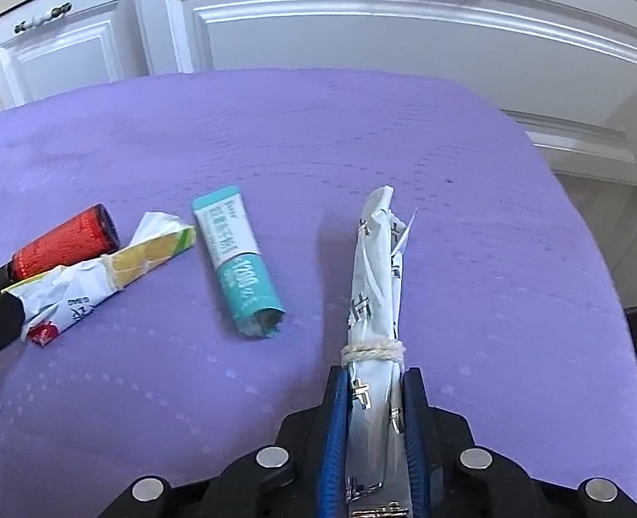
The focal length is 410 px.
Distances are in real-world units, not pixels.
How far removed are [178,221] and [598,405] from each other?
0.18 m

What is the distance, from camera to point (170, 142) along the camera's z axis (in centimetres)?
23.6

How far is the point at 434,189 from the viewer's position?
0.617 ft

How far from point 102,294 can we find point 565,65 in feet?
1.76

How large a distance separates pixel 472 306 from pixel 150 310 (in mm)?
124

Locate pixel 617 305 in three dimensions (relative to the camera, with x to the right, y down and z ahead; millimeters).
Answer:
(126, 19, 138)

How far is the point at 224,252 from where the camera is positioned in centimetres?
15.7

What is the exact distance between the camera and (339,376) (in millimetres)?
110

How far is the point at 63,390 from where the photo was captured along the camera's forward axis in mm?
129

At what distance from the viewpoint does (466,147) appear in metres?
0.22

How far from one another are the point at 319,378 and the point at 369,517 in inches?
1.89

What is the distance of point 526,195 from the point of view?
0.19 meters

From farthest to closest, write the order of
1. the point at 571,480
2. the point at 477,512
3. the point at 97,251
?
the point at 97,251 → the point at 571,480 → the point at 477,512

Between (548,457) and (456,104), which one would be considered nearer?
(548,457)

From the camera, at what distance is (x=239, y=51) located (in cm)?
45.7

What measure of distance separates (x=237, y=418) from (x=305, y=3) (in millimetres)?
448

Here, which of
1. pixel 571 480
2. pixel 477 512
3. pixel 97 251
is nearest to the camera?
pixel 477 512

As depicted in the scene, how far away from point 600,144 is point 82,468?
66.3 centimetres

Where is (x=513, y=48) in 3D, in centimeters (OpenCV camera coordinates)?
(22.6, -26.1, 40.6)

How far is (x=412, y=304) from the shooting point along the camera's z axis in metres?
0.14

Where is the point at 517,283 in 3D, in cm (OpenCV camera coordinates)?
(7.8, 0.9, 14.7)

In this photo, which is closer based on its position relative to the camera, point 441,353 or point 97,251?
point 441,353
